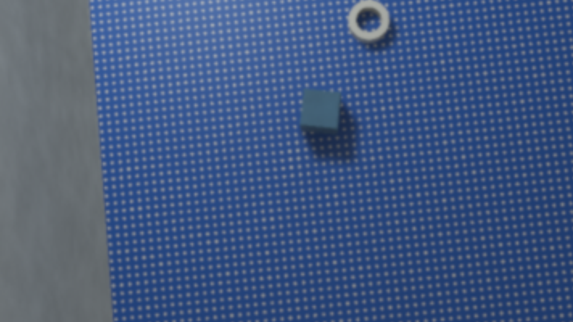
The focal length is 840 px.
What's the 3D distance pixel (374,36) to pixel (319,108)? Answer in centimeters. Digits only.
11.7
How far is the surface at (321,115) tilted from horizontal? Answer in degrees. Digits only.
0
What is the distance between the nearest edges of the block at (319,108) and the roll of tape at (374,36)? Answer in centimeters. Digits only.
7.6
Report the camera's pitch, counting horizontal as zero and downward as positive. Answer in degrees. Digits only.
83
